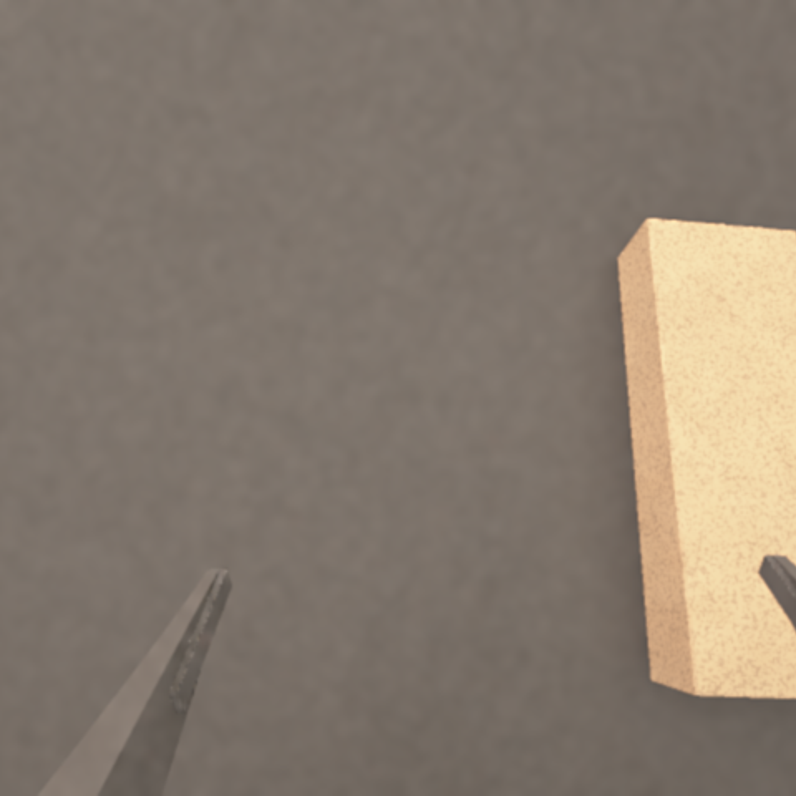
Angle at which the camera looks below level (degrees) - 71 degrees
